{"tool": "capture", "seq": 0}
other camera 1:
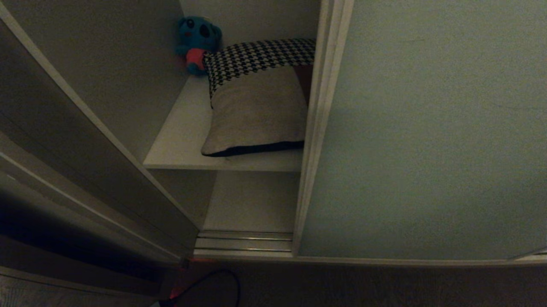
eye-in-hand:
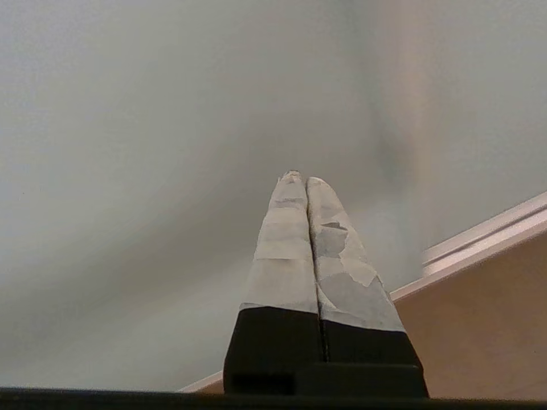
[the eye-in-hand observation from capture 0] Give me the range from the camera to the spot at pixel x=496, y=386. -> 73.1 cm.
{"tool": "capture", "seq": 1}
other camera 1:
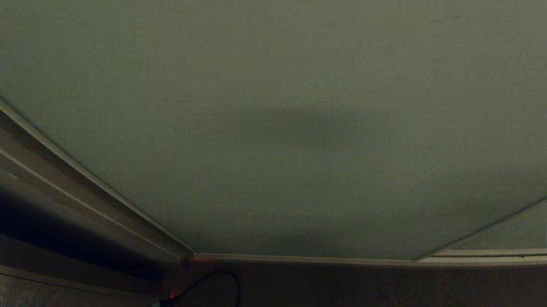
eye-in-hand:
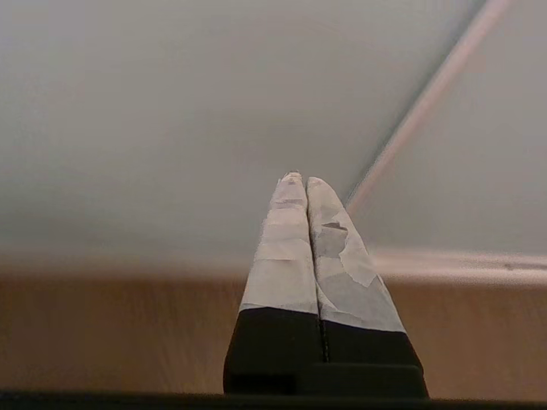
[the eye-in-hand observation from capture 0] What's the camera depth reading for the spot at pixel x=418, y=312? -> 83.5 cm.
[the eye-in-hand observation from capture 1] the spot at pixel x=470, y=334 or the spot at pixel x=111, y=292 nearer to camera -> The spot at pixel x=111, y=292.
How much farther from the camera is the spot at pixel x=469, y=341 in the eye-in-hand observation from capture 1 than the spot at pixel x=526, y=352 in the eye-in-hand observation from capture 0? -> 12.9 cm.
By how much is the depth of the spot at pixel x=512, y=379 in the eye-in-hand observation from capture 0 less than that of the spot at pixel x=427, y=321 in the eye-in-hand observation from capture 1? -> 15.1 cm.
